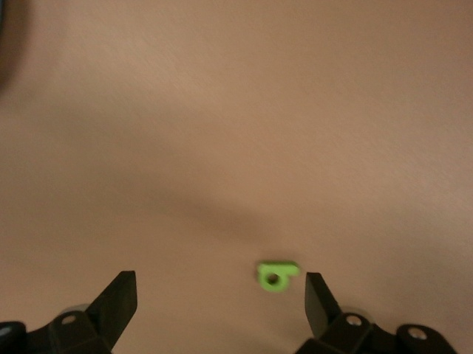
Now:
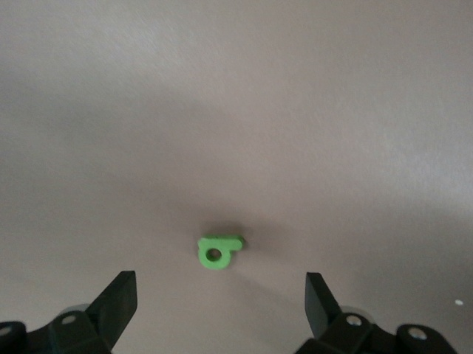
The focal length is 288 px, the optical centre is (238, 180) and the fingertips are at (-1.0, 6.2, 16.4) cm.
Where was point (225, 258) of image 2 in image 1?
[283, 282]
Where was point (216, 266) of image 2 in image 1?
[276, 289]
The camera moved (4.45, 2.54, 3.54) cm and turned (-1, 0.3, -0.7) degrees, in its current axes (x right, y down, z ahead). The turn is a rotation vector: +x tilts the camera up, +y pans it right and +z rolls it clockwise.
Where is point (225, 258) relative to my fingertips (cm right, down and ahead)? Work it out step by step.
In image 1: (283, 282)
Lens distortion: small
Without the rotation = (283, 282) rotated by (1, -0.3, 0.7) degrees = (280, 277)
Disparity in x = 280 - 225 = 55 px
Pixels from centre = 280 - 238 = 42 px
Depth = (focal length × move right - pixels from centre × move ahead) / disparity = (288 × 4.45 - 42 × 3.54) / 55 = (1281.6 - 148.68) / 55 = 1132.92 / 55 = 20.6 cm
Right of the camera = (x - centre x) × depth / focal length = (225 - 238) × 20.6 / 288 = -0.9 cm
Down from the camera = (y - centre y) × depth / focal length = (258 - 180) × 20.6 / 288 = 5.6 cm
Offset = (right, down, depth) - fingertips = (-0.9, 5.6, 20.6) - (-1.0, 6.2, 16.4) = (0.1, -0.6, 4.2) cm
If I closed now, would that point be between the fingertips? no
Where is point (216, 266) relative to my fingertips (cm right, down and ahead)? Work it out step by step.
In image 1: (276, 289)
Lens distortion: small
Without the rotation = (276, 289) rotated by (1, -0.3, 0.7) degrees = (273, 284)
Disparity in x = 273 - 216 = 57 px
Pixels from centre = 273 - 238 = 35 px
Depth = (focal length × move right - pixels from centre × move ahead) / disparity = (288 × 4.45 - 35 × 3.54) / 57 = (1281.6 - 123.9) / 57 = 1157.7 / 57 = 20.3 cm
Right of the camera = (x - centre x) × depth / focal length = (216 - 238) × 20.3 / 288 = -1.6 cm
Down from the camera = (y - centre y) × depth / focal length = (266 - 180) × 20.3 / 288 = 6.1 cm
Offset = (right, down, depth) - fingertips = (-1.6, 6.1, 20.3) - (-1.0, 6.2, 16.4) = (-0.6, -0.1, 3.9) cm
If I closed now, would that point be between the fingertips? no
